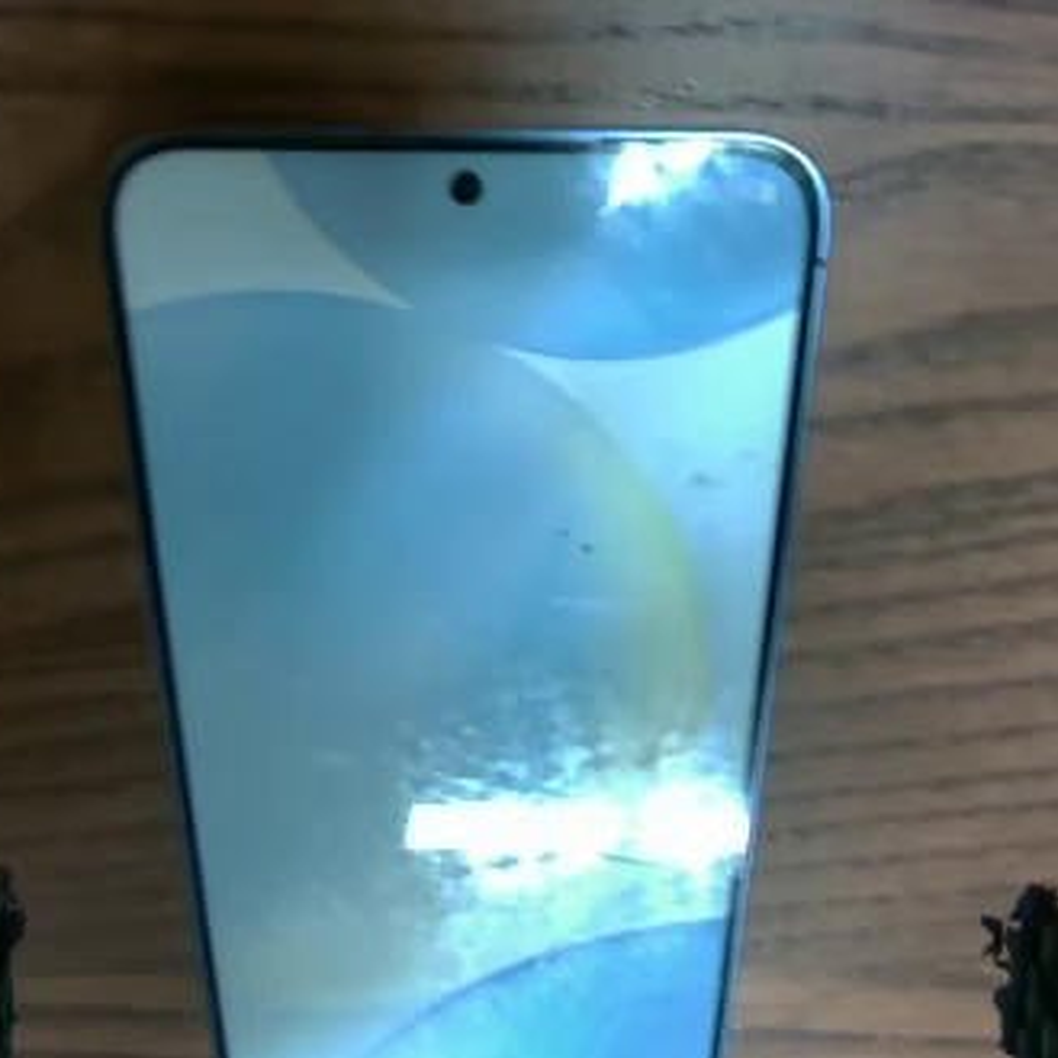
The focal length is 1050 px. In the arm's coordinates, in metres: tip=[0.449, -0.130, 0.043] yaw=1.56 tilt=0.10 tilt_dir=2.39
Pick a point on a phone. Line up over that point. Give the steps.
Phone: at (471, 332)
Where the gripper would land: (493, 727)
Gap right in the image ≈ -0.003 m
Gap up in the image ≈ 0.050 m
Image right, in the arm's axes = (cos(yaw), sin(yaw)) = (cos(1.56), sin(1.56)) = (0.011, 1.000)
Image up, in the arm's axes = (-sin(yaw), cos(yaw)) = (-1.000, 0.011)
Move = gap right × image right + gap up × image up = -0.003 × (0.011, 1.000) + 0.050 × (-1.000, 0.011) = (-0.050, -0.002) m
Target = tip + move = (0.449, -0.130) + (-0.050, -0.002) = (0.399, -0.132) m
Length of the move = √((-0.050)² + (-0.002)²) = 0.050 m
Already lined up (within 0.02 m)? 0.050 ≥ 0.02, so no
